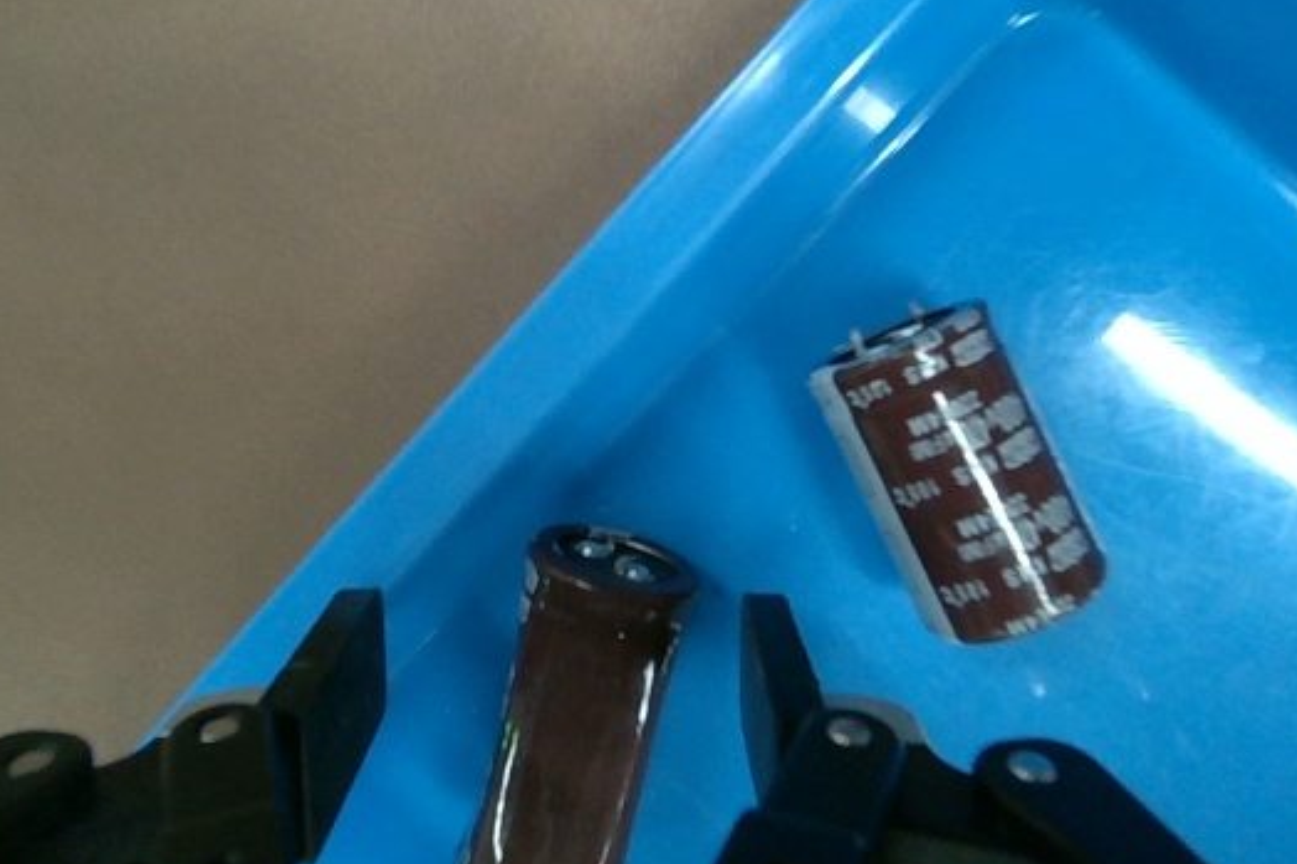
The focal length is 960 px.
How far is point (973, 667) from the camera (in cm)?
16.6
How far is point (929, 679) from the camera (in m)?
0.17
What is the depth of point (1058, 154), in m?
0.16
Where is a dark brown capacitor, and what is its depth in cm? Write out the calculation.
Position in the image: (926, 409)
Endpoints: (877, 516), (1044, 435)
Span in pixels = √((1044 - 877)² + (516 - 435)²) = 186 px
Actual span ≈ 2.7 cm
Depth = focal length × actual span / span in pixels = 960 × 2.7 / 186 = 13.9 cm
